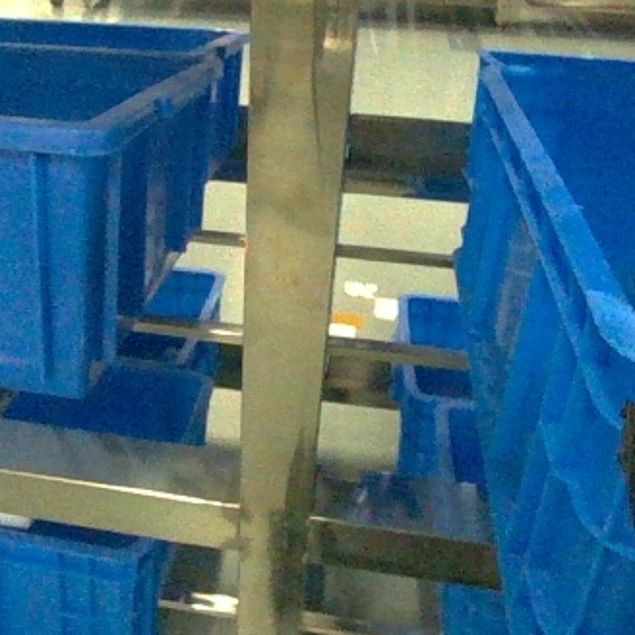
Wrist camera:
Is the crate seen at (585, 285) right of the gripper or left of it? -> right
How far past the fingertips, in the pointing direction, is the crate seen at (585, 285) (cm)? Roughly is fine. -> 16 centimeters
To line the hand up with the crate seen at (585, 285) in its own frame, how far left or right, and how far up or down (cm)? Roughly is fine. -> 12 centimeters to the right and 9 centimeters down
